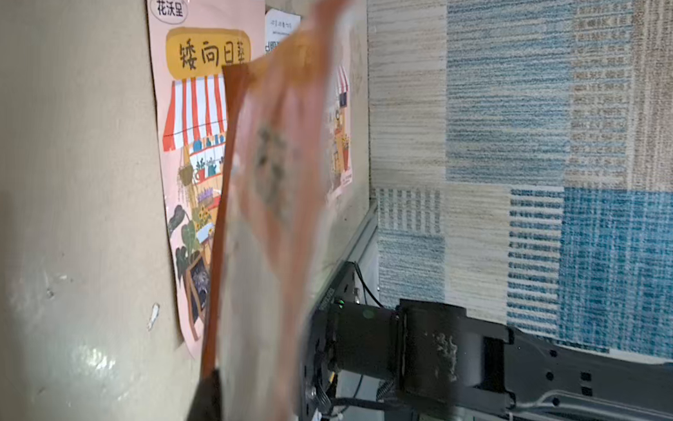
pixel column 411, row 296 camera distance: 78.7 cm.
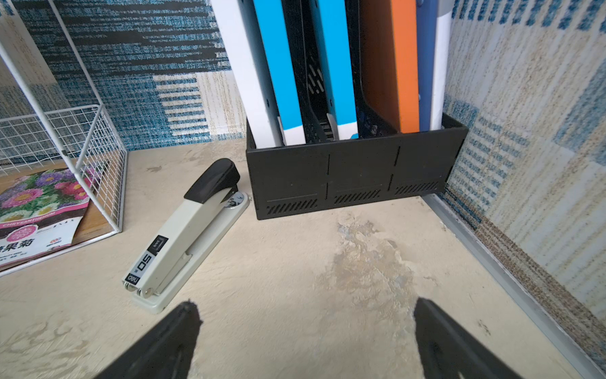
pixel column 470, row 172 camera distance: 30.5 cm.
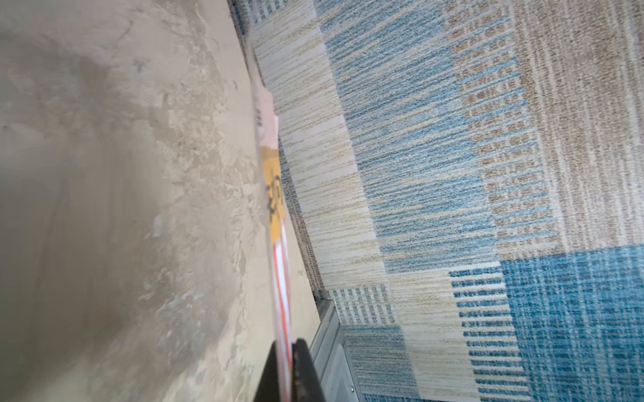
pixel column 209, row 243 camera distance: 21.2 cm.
